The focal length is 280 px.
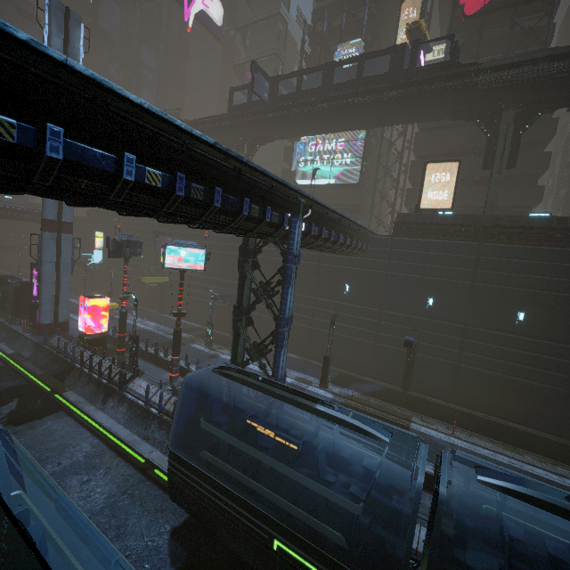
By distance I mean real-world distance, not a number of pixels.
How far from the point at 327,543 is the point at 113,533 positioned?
7755 mm

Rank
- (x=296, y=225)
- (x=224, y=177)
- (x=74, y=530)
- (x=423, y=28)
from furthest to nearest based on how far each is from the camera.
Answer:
(x=423, y=28) > (x=296, y=225) > (x=224, y=177) > (x=74, y=530)

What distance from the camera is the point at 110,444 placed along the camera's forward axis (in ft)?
47.1

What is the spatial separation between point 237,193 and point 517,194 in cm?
3028

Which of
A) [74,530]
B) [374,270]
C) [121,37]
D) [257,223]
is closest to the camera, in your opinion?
[74,530]

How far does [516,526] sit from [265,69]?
58.6m

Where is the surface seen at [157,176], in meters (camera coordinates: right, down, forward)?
(-3.06, -2.59, 6.82)

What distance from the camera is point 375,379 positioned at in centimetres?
2405

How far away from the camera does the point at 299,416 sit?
15.8 metres

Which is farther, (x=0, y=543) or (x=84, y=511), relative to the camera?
(x=84, y=511)

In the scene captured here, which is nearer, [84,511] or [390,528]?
[390,528]

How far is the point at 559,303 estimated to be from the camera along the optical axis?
18016mm

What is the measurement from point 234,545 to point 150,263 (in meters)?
36.5

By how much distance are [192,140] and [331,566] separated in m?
11.4

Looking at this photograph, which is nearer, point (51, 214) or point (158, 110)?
point (158, 110)

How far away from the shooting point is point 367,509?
7.32m

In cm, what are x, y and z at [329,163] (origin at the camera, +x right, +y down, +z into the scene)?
(565, -1557, 3650)

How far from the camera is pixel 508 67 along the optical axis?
1948 cm

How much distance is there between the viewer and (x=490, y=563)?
21.3ft

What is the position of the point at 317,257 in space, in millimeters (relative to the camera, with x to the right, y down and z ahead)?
(3007, -2512, 26359)

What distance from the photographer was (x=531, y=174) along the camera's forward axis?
2770cm

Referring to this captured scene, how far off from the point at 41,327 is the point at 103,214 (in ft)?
88.1

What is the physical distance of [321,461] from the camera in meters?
7.97
